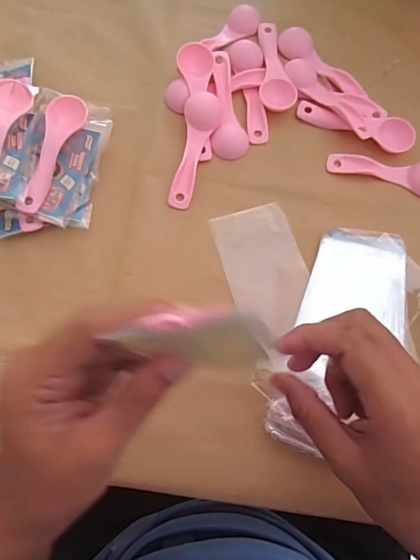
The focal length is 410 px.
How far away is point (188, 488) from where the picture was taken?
0.32 metres

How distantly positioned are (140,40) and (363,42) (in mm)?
239

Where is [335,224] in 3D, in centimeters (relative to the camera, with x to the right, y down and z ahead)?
(11.6, -5.1, 37.7)

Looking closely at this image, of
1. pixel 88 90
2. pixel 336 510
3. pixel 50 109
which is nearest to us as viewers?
pixel 336 510

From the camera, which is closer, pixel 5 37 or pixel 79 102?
pixel 79 102

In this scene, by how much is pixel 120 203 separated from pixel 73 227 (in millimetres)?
47

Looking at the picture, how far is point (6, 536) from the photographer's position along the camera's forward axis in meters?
0.21

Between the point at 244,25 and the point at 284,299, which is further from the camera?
the point at 244,25

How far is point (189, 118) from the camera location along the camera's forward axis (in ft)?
1.26

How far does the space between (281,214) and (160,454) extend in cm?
22.9

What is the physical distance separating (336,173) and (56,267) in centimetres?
27.2

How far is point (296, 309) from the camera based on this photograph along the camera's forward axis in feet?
1.15

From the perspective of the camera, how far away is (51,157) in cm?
35.9

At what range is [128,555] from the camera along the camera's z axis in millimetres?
388

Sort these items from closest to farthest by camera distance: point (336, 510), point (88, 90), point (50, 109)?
point (336, 510) → point (50, 109) → point (88, 90)

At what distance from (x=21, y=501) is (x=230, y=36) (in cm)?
43.9

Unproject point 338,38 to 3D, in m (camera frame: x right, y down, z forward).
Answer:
(0.139, -0.260, 0.442)

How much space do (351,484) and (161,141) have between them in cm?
31.8

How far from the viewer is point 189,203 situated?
374 mm

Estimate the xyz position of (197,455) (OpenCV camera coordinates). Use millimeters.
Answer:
(-10, 137, 320)

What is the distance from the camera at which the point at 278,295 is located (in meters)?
0.35

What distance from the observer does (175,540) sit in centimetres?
38.9

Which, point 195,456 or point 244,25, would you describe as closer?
point 195,456
